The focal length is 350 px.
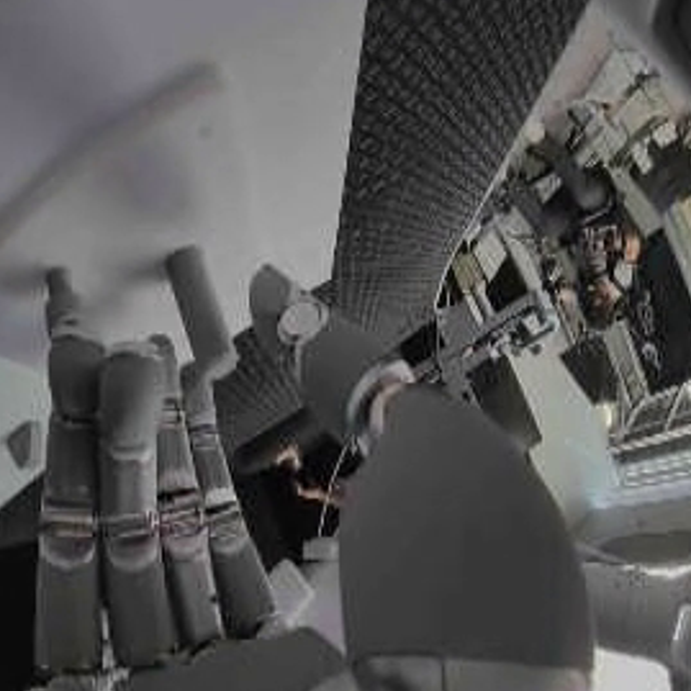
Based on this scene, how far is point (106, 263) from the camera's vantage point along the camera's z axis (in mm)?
115

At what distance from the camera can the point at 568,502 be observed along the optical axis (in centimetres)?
313.6

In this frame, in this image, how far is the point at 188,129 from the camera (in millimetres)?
100

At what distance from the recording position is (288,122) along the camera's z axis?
0.131 meters

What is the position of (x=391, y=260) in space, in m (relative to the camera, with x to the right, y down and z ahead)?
(0.043, -0.063, 0.324)

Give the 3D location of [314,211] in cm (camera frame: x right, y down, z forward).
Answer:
(-1.6, -6.0, 18.9)

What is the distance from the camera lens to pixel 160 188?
0.361ft

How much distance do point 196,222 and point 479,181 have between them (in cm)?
23.0

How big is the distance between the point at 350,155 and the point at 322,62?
0.063 metres

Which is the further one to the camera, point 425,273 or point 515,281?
point 515,281

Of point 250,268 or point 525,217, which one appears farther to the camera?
point 525,217

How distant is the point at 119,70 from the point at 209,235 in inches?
3.14

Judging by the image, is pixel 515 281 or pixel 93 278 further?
pixel 515 281

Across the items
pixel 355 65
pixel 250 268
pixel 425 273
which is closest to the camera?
pixel 355 65

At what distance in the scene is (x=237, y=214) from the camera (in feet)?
0.495

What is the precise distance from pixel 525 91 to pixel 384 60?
0.118m

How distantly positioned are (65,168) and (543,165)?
293.7 cm

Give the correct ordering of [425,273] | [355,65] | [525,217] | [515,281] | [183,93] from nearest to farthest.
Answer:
[183,93] → [355,65] → [425,273] → [515,281] → [525,217]

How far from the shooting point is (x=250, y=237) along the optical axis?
0.171 metres

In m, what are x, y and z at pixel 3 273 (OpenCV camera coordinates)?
(-0.111, -0.026, 0.079)

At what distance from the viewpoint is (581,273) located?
2440 millimetres

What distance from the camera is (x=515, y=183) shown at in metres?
2.367

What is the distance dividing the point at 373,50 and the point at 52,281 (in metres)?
0.140
